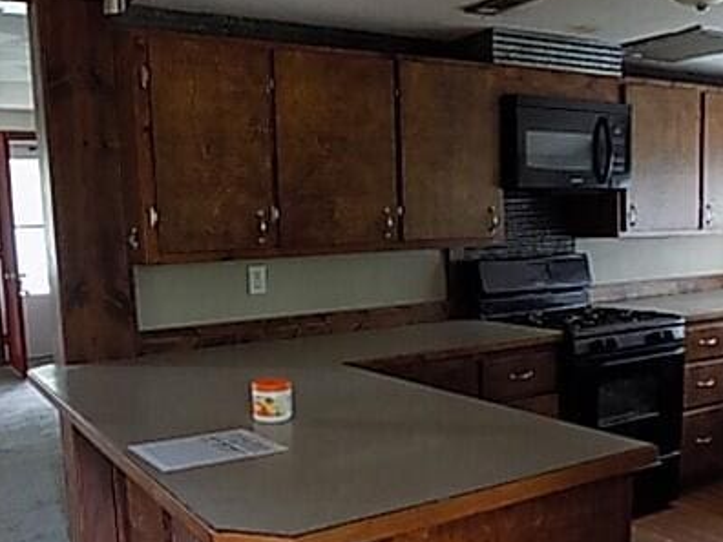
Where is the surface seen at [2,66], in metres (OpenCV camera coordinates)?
(-2.37, -1.35, 4.82)

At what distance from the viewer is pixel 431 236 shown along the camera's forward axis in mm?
3368

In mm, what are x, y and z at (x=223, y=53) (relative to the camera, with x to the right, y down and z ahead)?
(-520, -817, 2804)

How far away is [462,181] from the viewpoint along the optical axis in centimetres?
346

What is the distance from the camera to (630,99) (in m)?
3.96

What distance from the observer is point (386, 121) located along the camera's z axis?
320 centimetres

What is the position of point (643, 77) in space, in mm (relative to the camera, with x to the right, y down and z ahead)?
(1647, -1136, 4573)

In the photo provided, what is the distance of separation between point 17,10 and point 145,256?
0.95 meters

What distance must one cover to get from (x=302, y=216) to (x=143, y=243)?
65 cm

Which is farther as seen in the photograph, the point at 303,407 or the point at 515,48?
the point at 515,48

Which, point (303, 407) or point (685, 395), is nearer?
point (303, 407)

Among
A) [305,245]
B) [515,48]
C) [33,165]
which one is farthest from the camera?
[33,165]

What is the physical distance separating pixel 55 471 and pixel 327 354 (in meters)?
2.13

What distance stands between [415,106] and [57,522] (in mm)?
2471

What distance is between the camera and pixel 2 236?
21.9 ft

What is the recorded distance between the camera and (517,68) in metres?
3.61

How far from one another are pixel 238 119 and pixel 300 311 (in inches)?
37.1

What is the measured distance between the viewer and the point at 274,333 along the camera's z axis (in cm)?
328

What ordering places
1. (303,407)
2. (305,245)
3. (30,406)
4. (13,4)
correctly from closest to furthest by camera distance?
(303,407) → (13,4) → (305,245) → (30,406)

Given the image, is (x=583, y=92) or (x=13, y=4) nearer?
(x=13, y=4)

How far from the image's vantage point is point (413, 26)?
11.3 ft

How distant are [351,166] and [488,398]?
1097 millimetres

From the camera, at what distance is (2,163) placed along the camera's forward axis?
664 centimetres
